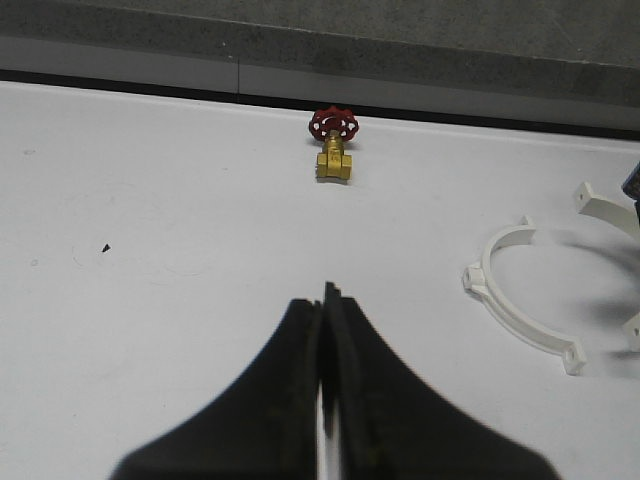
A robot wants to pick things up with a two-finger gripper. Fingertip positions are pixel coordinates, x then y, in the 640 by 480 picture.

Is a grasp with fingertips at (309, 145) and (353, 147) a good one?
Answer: Yes

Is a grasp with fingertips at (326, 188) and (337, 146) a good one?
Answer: No

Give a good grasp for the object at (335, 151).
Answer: [[312, 147], [352, 151]]

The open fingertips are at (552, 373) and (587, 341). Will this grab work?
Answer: No

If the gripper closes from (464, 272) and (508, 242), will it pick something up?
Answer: No

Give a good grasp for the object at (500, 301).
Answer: [[481, 328], [506, 281]]

